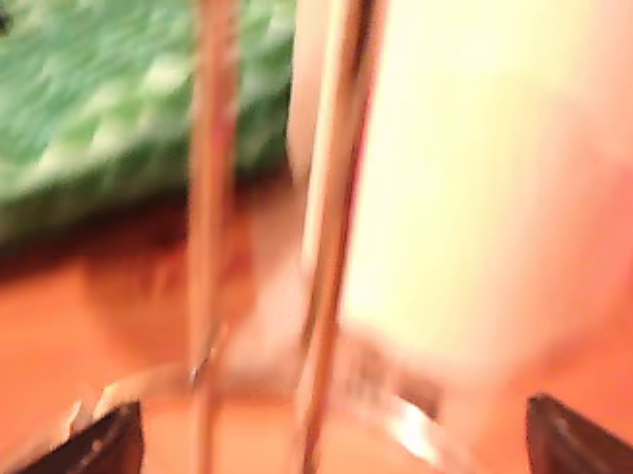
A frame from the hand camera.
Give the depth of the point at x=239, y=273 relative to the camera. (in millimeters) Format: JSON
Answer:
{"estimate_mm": 275}
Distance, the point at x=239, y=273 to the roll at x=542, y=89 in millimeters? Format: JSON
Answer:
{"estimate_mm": 125}
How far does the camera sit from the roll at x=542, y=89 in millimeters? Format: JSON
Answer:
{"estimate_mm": 182}
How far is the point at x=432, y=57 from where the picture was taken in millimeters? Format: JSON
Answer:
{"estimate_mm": 186}
